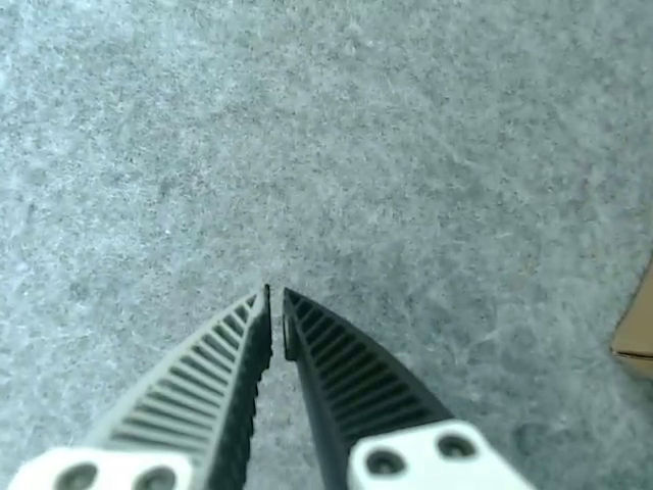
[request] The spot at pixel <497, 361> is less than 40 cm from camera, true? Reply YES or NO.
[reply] YES.
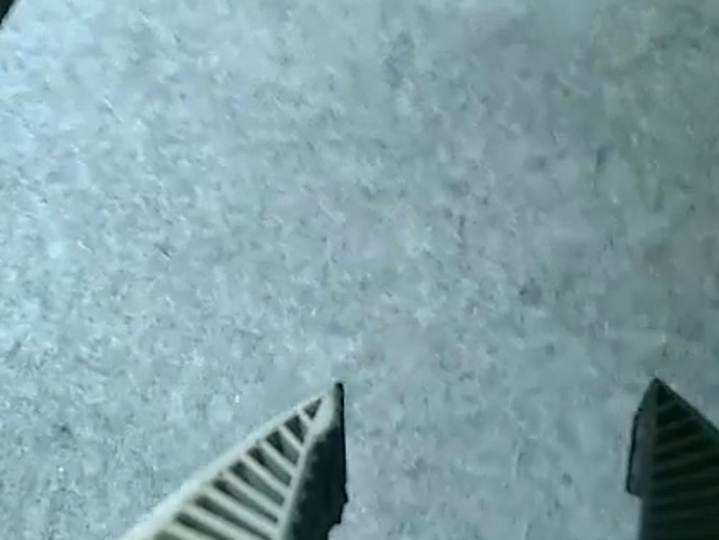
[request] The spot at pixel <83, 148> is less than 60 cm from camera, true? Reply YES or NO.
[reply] YES.
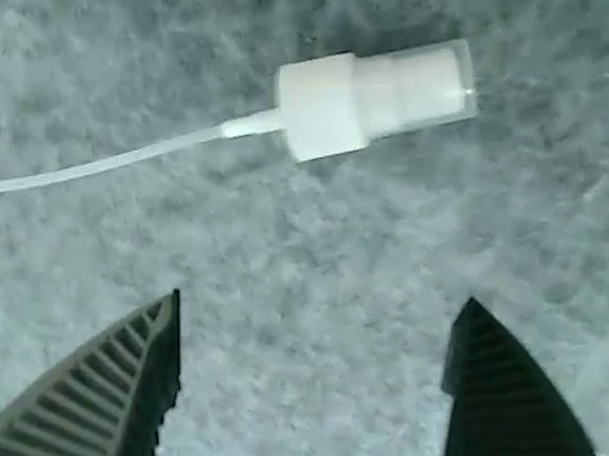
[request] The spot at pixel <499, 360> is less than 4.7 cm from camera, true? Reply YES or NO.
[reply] NO.
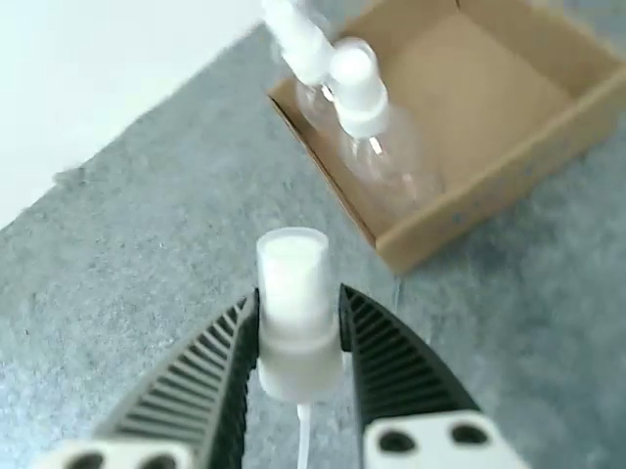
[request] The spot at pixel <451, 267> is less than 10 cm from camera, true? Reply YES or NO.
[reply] NO.
